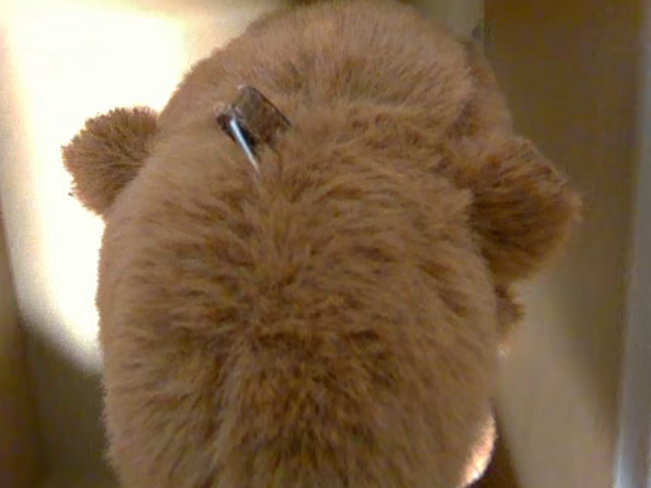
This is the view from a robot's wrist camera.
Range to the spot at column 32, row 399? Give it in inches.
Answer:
About 7.7 inches
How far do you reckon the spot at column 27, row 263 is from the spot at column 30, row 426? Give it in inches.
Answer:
About 2.7 inches
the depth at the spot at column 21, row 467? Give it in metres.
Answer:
About 0.186 metres
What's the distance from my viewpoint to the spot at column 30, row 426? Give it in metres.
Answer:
About 0.193 metres
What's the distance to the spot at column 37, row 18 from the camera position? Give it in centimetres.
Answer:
About 16.8 centimetres
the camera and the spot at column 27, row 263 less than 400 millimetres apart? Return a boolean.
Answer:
True
